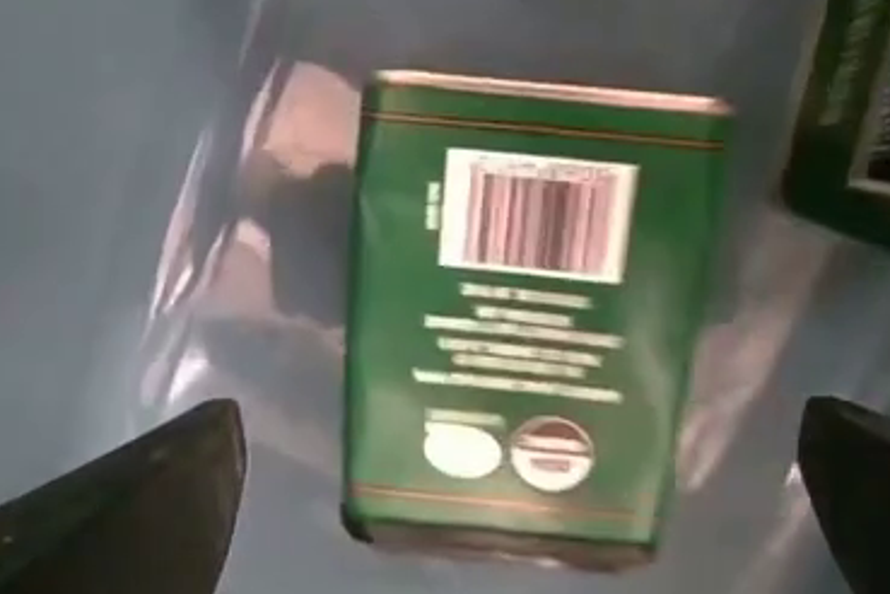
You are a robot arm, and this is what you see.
**Question:** To point directly at the dark green spice tin near column 536, row 184, which way does the arm need to shift in the wrist camera view, upward or downward?
**Answer:** up

**Question:** Looking down the gripper's axis, how far ahead of the tips is the dark green spice tin near column 536, row 184 in centimeters?
**Answer:** approximately 2.8 cm

